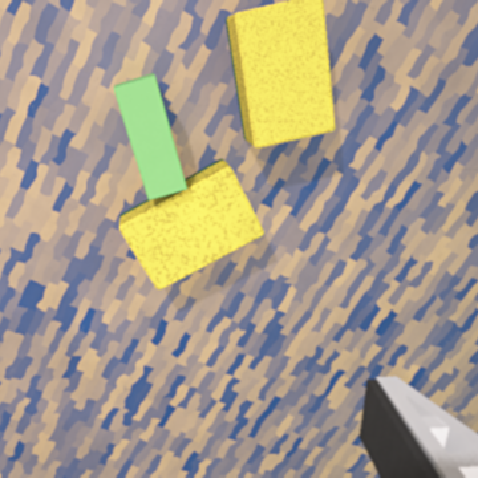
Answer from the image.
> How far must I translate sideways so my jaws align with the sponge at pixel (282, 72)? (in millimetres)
99 right
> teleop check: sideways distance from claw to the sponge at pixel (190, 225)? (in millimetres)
37 right
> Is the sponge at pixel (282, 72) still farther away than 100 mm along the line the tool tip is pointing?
yes
